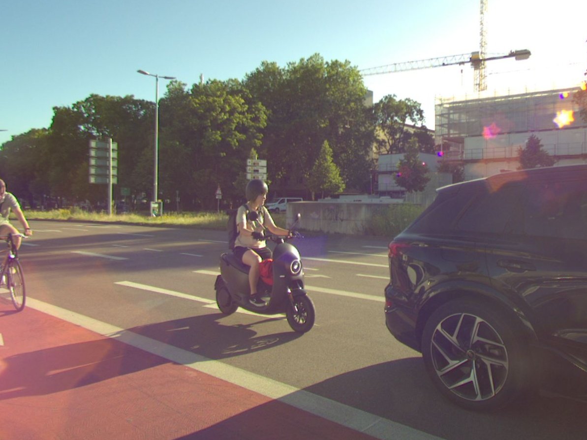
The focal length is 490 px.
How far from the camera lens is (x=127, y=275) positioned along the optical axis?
10035 millimetres

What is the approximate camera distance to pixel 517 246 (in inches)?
121

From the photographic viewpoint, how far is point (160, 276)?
9919 mm

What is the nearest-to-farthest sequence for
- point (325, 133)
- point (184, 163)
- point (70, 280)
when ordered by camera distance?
point (70, 280), point (184, 163), point (325, 133)

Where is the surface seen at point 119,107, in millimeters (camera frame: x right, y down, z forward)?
(-26338, -16796, 77287)

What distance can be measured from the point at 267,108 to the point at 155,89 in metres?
43.3

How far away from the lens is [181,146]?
73.6 m

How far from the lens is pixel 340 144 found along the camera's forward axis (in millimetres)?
78319

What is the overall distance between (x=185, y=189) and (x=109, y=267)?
6604 centimetres

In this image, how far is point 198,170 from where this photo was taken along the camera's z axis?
7360 centimetres

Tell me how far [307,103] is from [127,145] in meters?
28.0

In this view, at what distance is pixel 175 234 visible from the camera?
21.3 m

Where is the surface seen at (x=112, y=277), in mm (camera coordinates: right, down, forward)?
(-3353, 1031, 9715)

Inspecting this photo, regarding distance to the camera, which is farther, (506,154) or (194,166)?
(194,166)

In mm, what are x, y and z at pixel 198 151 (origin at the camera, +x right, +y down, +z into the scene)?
(-12473, -8895, 66039)

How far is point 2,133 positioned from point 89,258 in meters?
46.8

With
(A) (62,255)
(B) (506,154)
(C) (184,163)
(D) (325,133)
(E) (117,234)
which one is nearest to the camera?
(A) (62,255)

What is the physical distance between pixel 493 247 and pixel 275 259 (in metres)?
3.19

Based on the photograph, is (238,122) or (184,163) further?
(238,122)

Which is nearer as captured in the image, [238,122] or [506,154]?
[506,154]

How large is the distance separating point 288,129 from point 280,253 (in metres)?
69.5

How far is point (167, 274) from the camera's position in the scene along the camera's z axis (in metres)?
10.0

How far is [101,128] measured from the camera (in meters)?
77.3
